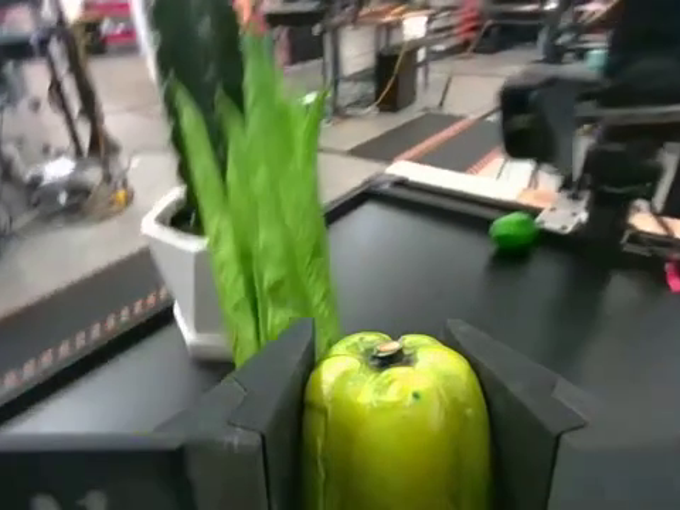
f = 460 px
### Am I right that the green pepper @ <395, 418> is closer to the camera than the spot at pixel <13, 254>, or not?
Yes.

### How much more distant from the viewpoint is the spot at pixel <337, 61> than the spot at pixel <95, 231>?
Approximately 1.55 metres.

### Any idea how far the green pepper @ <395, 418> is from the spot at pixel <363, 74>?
Roughly 4.62 metres.

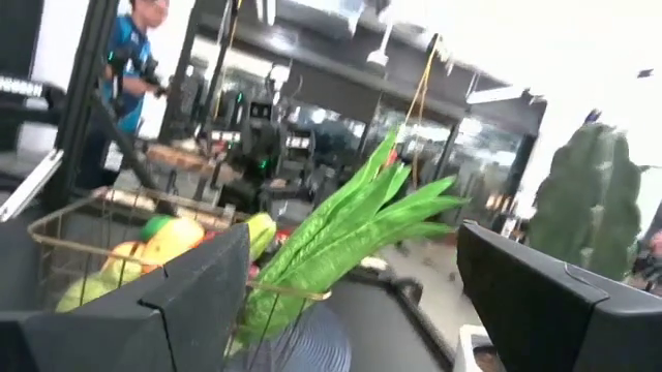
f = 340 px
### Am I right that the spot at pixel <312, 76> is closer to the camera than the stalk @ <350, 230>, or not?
No.

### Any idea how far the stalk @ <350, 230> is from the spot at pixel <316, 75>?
Roughly 4.12 metres.

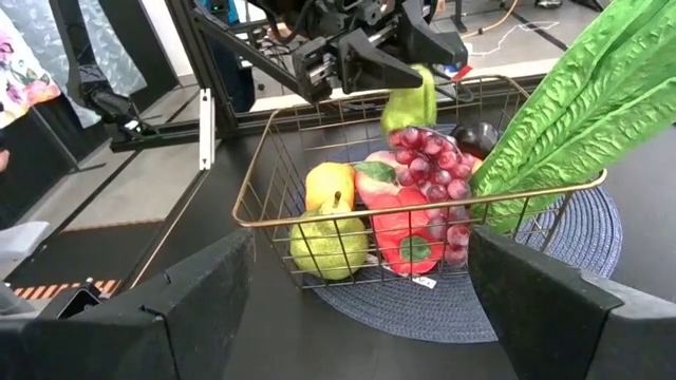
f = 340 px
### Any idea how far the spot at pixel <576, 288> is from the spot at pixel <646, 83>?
Roughly 0.18 metres.

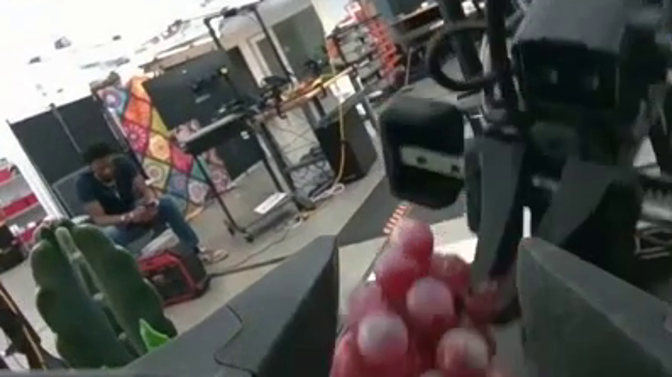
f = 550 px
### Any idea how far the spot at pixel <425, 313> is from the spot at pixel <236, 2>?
Roughly 5.23 metres.

